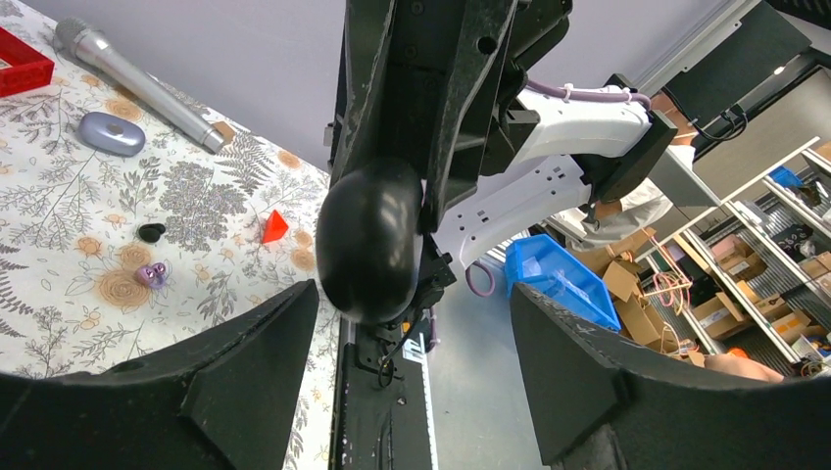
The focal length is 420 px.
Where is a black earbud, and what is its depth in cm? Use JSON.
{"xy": [151, 232], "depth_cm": 44.9}
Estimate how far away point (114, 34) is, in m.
0.61
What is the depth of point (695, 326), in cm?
354.0
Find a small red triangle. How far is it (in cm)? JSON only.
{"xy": [275, 227], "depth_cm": 55.7}
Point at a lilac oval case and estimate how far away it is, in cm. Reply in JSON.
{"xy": [111, 133], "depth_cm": 47.7}
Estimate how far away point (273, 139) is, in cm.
74.4
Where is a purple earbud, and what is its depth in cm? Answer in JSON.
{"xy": [150, 274], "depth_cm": 41.4}
